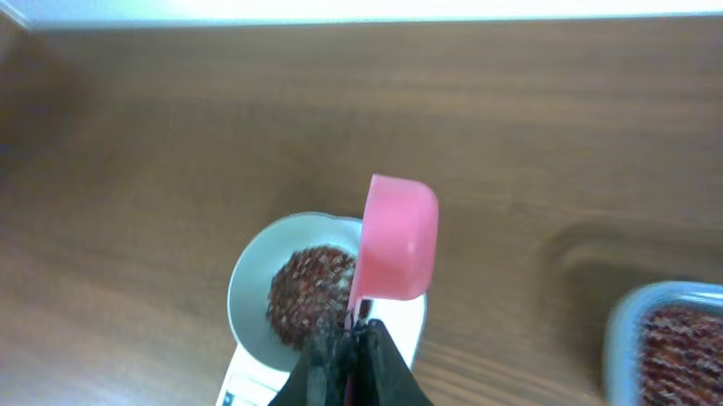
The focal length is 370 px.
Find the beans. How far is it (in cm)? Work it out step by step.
Position in the image: (311, 297)
Endpoints: (294, 348), (322, 245)
Size in pixels = sqrt((322 - 294)**2 + (348 - 245)**2) = 107 px
Real size ~ 8.8 cm
Distance from the camera = focal length * real size / size in pixels = 370 * 8.8 / 107 = 30.4 cm
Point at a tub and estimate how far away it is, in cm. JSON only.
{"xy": [672, 338], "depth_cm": 23.1}
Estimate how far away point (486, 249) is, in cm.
33.7
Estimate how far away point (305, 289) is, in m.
0.312
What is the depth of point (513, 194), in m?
0.353
